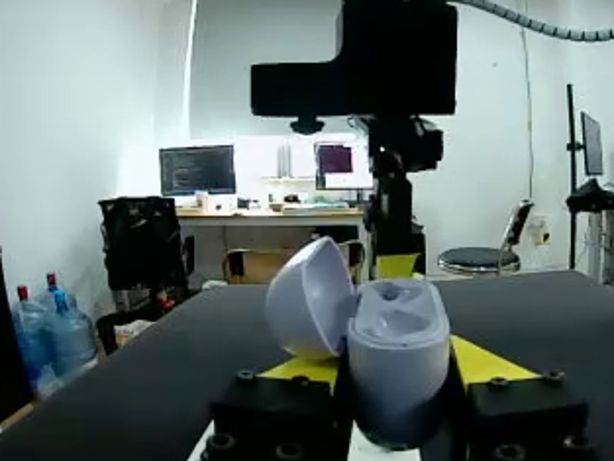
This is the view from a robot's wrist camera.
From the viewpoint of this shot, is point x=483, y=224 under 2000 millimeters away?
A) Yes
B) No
B
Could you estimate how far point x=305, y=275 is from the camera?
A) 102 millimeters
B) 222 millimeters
A
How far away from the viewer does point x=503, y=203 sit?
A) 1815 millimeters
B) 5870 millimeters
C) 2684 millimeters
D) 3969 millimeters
C
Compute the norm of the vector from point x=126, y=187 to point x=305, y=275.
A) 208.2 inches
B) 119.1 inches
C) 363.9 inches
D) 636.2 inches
B
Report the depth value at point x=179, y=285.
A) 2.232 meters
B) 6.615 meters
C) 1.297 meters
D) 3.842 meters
A
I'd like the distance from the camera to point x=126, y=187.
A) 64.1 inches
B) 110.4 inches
B
